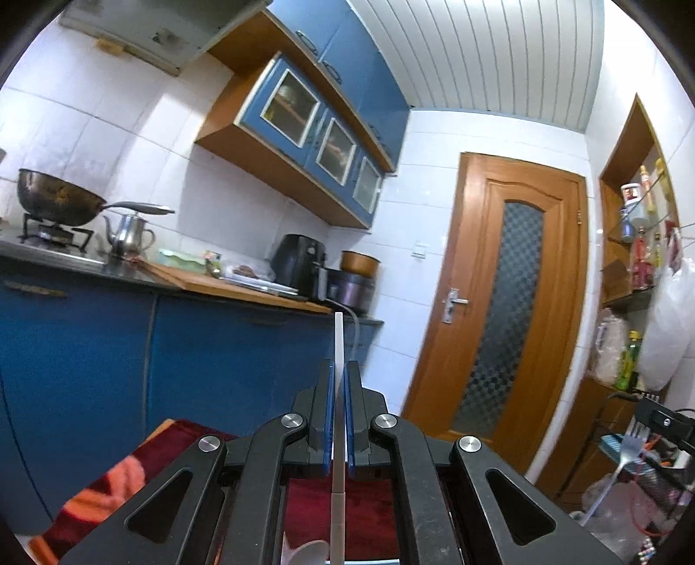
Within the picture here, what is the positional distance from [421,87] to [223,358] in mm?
1942

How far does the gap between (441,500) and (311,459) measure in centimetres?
3.8

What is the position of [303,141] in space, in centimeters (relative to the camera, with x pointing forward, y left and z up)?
(96.8, 15.8, 64.3)

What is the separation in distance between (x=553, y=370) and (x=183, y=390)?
1577 mm

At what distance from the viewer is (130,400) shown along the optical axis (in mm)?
433

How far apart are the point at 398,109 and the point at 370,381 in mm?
1765

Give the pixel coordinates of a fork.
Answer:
[629, 447]

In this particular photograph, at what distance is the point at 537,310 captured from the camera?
1117mm

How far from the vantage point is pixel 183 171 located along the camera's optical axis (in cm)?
85.6

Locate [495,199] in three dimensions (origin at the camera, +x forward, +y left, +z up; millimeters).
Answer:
(1241, -856, 544)

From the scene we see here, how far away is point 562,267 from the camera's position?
106.9 centimetres

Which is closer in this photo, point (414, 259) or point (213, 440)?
point (213, 440)

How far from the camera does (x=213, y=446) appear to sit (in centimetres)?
6.4

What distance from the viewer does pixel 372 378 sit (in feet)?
5.023

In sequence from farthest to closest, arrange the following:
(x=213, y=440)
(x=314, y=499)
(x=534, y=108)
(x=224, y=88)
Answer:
(x=534, y=108) → (x=224, y=88) → (x=314, y=499) → (x=213, y=440)

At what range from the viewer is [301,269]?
115.8 cm

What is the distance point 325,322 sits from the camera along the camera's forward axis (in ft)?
3.471

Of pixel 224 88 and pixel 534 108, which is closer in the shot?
pixel 224 88

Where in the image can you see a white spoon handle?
(337, 347)
